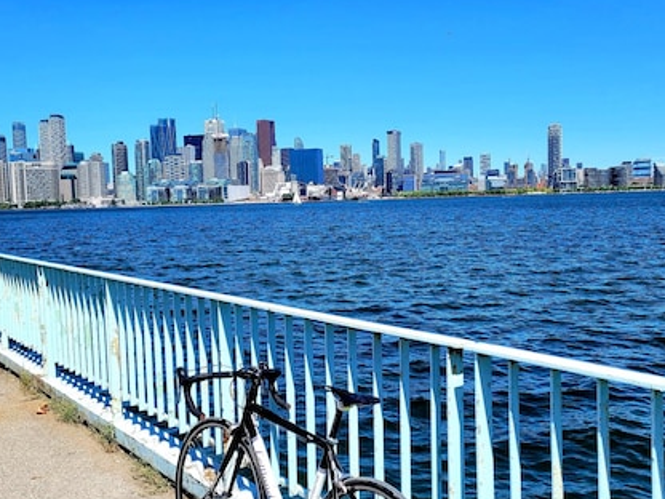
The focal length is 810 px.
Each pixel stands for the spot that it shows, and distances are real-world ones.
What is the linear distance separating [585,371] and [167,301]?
13.1 ft

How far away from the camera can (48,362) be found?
8695mm

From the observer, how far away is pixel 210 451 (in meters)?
5.75

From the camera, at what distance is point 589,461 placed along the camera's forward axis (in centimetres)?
1046

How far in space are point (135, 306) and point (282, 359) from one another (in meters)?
9.78

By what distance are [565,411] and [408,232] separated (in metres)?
62.6

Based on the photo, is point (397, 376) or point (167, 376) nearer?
point (167, 376)

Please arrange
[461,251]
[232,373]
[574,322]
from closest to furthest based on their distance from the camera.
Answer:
[232,373] → [574,322] → [461,251]

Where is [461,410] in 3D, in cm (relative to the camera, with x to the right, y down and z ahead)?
(60, 75, 374)

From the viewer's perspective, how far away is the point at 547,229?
7348cm

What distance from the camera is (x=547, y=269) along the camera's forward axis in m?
36.3

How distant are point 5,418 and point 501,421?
719 cm

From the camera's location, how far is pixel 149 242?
70.3 meters

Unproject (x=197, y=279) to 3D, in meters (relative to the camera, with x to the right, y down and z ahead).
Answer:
(-6.16, 1.36, 36.60)

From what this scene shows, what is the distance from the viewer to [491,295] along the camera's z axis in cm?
2781

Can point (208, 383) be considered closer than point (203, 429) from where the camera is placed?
No

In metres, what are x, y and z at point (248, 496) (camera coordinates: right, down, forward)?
(-0.53, 1.57, 5.10)

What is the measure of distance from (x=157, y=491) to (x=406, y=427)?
2.49 metres

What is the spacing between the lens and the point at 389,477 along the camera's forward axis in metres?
9.58

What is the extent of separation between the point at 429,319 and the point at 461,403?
18.9 metres

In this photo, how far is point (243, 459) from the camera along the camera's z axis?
4902 mm

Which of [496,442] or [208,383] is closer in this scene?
[208,383]

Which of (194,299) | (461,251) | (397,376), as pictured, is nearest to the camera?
(194,299)
